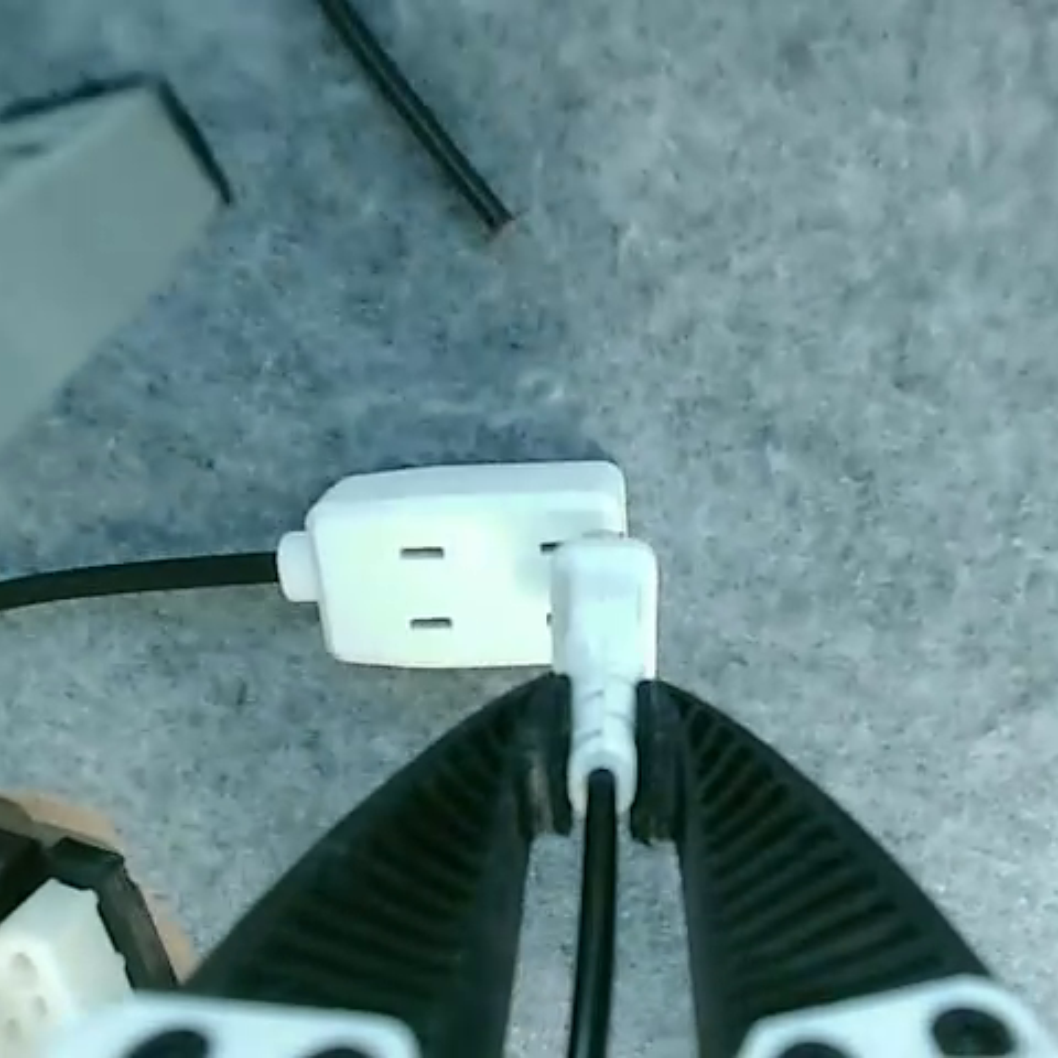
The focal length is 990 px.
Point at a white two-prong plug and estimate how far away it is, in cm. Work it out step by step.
Position in the image: (602, 618)
Edge pixels: (567, 676), (653, 676)
Size in pixels = 653 - 567 = 86 px
Real size: about 1.2 cm
Distance = focal length * real size / size in pixels = 990 * 1.2 / 86 = 13.8 cm
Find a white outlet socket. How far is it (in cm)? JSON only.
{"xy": [444, 571], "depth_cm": 16.1}
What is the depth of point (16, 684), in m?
0.189
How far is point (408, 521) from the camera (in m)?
0.159
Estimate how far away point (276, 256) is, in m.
0.164
